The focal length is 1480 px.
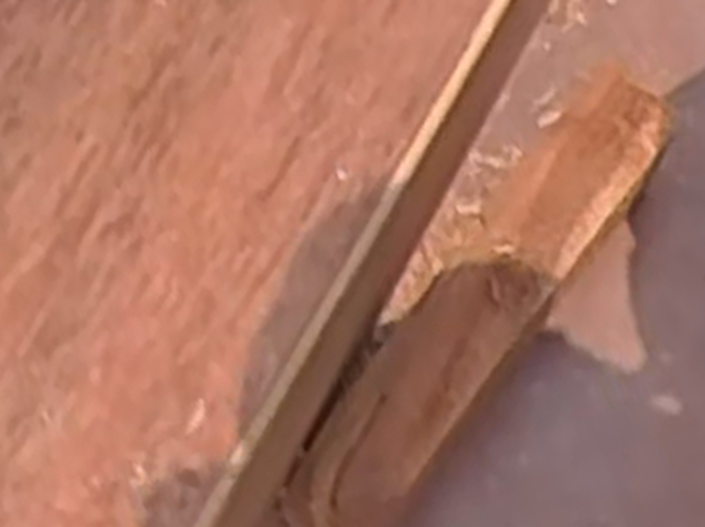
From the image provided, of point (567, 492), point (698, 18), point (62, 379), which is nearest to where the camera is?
point (62, 379)

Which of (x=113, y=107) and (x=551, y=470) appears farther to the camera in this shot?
(x=551, y=470)

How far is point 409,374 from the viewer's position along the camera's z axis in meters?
0.60

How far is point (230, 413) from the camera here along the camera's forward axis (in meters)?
0.46

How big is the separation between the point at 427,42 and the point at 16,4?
0.15m

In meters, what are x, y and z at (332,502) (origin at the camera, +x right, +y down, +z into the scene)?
(-0.008, 0.095, 0.592)

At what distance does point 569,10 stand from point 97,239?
1.263ft

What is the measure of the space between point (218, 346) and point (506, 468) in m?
0.23

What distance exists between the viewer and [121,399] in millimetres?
456

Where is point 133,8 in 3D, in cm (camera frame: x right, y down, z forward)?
(-7.7, -9.0, 51.7)

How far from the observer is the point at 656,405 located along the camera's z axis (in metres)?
0.69

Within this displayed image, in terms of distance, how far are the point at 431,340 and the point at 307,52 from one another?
150mm

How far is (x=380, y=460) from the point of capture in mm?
594

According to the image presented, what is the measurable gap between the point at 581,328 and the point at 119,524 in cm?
31.9

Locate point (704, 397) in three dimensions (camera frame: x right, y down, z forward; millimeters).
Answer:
(162, 62, 692)

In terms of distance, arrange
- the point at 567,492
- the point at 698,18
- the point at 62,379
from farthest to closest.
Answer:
the point at 698,18 > the point at 567,492 > the point at 62,379

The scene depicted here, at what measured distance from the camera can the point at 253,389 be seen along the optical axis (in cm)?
46.5

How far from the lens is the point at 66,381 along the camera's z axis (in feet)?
1.51

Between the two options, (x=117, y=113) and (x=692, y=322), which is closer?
(x=117, y=113)

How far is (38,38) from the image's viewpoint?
0.51 m

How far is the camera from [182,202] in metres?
0.49

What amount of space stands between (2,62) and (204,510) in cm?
16.7
